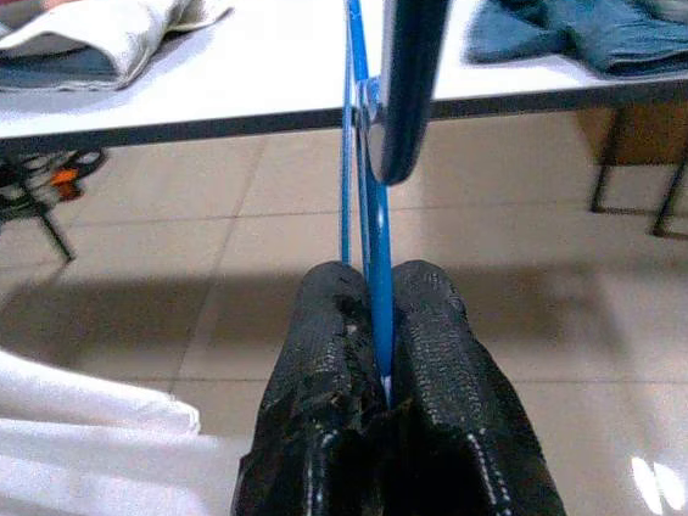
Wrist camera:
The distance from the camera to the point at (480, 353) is 68 mm.
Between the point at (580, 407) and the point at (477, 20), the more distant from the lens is the point at (580, 407).
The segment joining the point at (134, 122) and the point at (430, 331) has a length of 340 mm.
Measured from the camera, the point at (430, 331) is 68 mm away.
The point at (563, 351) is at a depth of 897 mm.
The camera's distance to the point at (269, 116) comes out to 328 mm.
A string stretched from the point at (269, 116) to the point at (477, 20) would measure 166 mm.
